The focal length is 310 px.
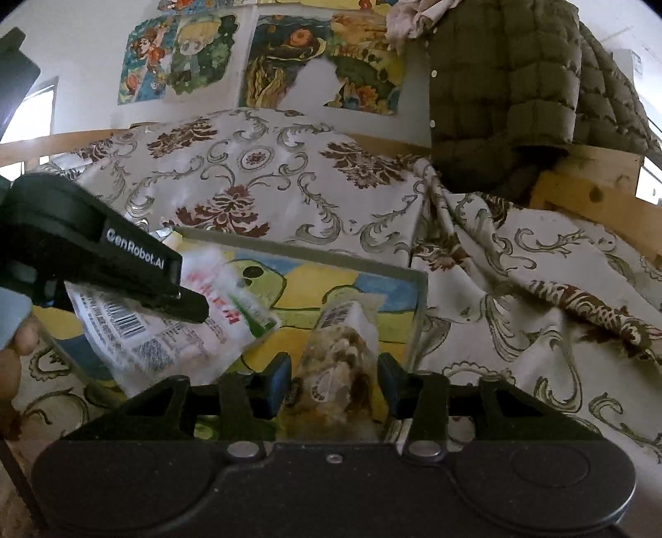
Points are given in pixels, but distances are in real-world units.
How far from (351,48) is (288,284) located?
0.927 metres

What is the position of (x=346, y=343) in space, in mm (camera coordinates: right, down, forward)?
(5, 26, 136)

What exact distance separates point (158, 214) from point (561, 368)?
0.523 m

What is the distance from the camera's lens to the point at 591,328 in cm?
18.9

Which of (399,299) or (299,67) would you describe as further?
(299,67)

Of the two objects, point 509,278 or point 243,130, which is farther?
point 243,130

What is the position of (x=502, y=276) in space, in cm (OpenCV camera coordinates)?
(19.2, -1.0, 31.9)

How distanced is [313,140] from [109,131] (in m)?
0.699

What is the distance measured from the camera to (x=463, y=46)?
1.663 ft

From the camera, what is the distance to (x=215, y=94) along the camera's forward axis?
869 millimetres

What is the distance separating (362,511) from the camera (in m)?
0.040

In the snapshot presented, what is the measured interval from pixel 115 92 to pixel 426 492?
4.767ft

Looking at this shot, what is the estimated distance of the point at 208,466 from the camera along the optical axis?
1.88 inches

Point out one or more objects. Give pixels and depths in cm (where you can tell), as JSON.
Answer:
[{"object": "painted tray", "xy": [418, 315], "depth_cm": 27.0}, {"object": "painted green fish", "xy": [265, 283], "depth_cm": 32.1}, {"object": "patterned cloth", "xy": [269, 174], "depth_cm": 50.6}, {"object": "clear brownish snack bag", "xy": [339, 352]}]

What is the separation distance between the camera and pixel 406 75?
83.9cm

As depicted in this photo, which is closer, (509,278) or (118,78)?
(509,278)

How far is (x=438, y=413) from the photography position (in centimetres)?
6.9

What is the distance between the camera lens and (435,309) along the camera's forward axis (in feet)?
0.901
